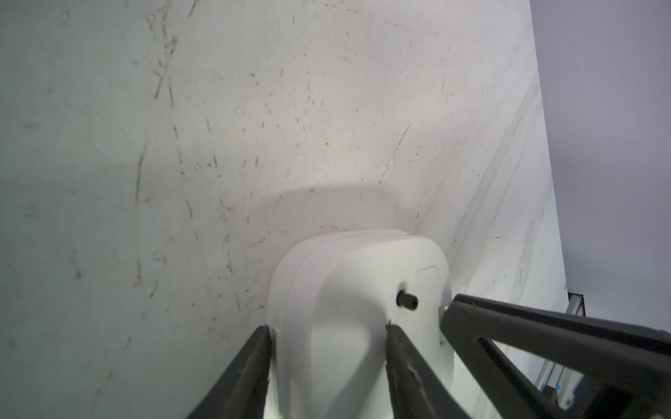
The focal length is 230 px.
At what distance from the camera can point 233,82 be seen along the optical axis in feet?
0.34

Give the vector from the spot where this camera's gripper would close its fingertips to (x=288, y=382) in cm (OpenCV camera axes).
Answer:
(-1.4, 0.5, -1.6)

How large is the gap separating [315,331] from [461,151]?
7.89 inches

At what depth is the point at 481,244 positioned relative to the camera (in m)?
0.23

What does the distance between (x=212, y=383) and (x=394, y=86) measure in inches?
7.30

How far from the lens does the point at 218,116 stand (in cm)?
10.0

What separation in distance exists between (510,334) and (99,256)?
0.16 metres

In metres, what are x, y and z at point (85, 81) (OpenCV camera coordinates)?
(-0.081, -0.039, 0.077)

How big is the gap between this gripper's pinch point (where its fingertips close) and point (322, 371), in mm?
17

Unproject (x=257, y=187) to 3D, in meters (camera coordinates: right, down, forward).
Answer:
(-0.033, -0.008, 0.108)

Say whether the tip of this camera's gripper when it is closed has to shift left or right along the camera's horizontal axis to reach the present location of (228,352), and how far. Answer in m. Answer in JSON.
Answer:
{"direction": "left", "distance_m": 0.043}

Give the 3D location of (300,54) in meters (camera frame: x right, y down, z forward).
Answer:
(-0.015, -0.074, 0.123)

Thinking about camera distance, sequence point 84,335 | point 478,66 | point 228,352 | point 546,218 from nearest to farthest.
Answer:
1. point 84,335
2. point 228,352
3. point 478,66
4. point 546,218

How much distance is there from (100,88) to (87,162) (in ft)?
0.08

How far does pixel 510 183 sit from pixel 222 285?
0.32 meters

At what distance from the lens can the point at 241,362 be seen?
0.07 meters

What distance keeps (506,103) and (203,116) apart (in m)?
0.32

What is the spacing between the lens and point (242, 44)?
10.6 cm

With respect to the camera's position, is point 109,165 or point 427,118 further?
point 427,118

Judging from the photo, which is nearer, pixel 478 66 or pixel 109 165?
pixel 109 165

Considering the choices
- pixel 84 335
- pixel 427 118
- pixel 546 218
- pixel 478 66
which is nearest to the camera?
pixel 84 335

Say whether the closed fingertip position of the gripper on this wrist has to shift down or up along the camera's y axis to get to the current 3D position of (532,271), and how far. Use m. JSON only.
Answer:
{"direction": "down", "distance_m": 0.029}

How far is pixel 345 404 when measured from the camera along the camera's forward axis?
84 millimetres

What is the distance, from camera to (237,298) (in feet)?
0.34

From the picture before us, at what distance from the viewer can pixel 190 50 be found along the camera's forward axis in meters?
0.10

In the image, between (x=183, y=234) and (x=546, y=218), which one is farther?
(x=546, y=218)

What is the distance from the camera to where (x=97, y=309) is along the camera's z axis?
0.255 feet
